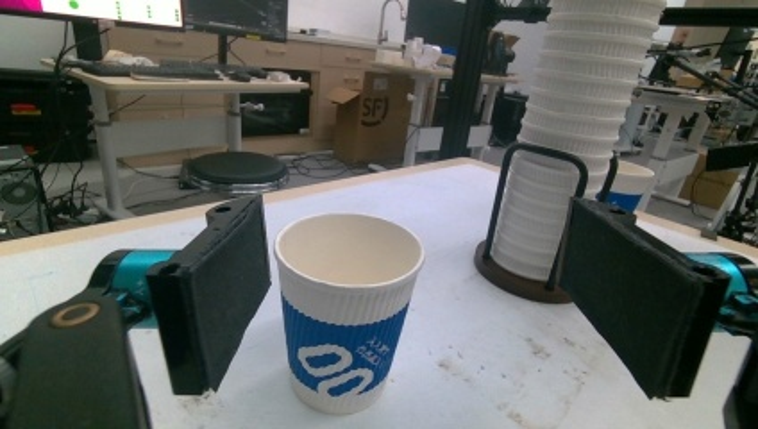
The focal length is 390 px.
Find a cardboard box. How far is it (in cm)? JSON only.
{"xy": [374, 108], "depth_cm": 269.2}
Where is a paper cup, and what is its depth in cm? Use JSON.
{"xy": [635, 176], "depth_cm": 42.6}
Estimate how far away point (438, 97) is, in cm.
279.5
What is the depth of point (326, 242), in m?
0.225
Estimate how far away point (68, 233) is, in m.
0.352
